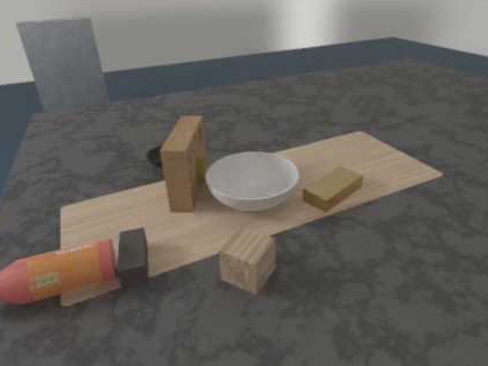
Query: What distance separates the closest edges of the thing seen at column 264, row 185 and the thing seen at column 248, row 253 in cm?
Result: 7
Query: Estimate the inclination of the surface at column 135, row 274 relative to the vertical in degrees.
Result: 1
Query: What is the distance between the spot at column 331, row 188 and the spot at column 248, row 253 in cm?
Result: 23
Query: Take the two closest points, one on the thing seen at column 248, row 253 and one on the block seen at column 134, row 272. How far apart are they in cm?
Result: 10
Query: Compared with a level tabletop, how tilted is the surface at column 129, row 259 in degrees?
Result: 0
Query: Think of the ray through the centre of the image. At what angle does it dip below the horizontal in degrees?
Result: 32
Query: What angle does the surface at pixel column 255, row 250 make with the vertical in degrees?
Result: 89
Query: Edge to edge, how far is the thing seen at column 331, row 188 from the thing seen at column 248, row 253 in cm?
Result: 15
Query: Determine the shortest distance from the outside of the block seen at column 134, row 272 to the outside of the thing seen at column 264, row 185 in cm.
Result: 12
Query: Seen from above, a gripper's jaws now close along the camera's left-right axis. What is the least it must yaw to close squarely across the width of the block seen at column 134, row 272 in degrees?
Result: 13
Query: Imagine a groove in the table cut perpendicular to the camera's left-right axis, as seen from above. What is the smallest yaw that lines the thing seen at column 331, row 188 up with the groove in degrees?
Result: 49
